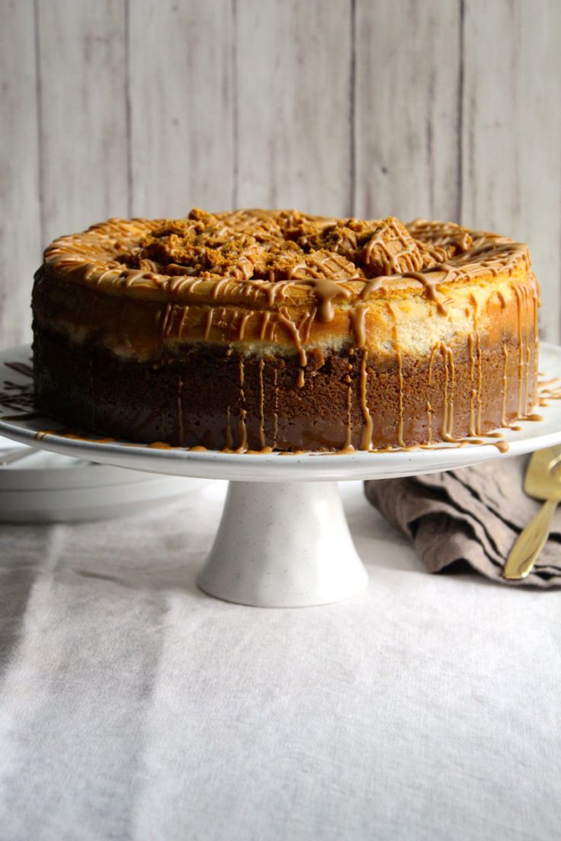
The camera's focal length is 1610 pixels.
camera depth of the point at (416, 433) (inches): 28.5
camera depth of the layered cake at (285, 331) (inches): 27.7
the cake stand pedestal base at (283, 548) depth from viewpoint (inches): 30.8
